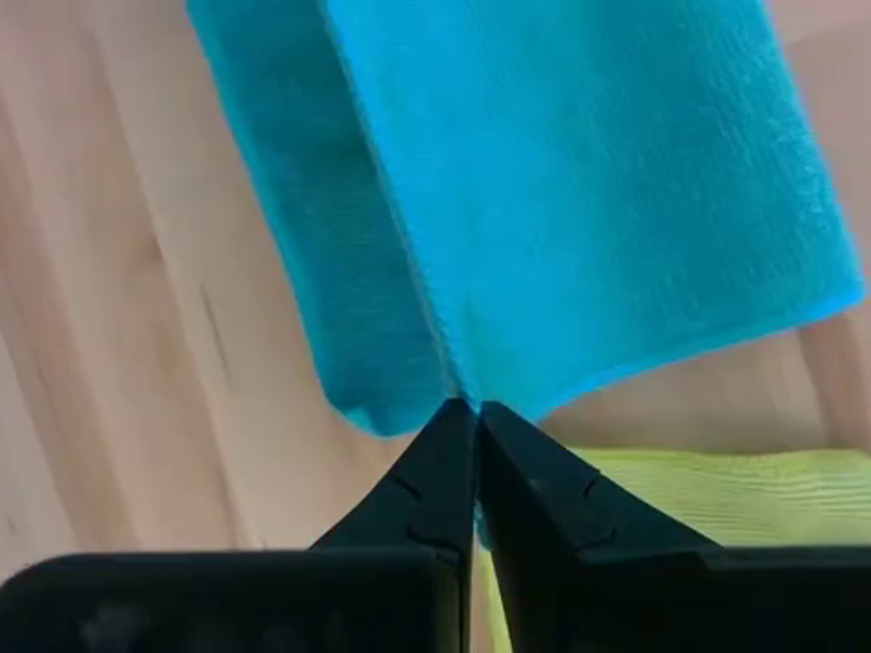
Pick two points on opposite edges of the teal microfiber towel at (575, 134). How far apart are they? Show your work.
Physical size ~ 13.9 cm
Edge pixels: (277, 239), (782, 62)
Size in pixels = sqrt((782 - 277)**2 + (239 - 62)**2) = 535 px
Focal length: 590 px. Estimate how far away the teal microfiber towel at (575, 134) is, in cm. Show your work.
Distance from the camera = focal length * physical size / size in pixels = 590 * 13.9 / 535 = 15.3 cm
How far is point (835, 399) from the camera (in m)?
0.151
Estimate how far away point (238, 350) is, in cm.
19.1
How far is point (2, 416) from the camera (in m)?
0.218
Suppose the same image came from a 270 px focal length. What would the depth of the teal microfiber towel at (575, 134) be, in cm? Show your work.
Distance from the camera = focal length * physical size / size in pixels = 270 * 13.9 / 535 = 7.0 cm
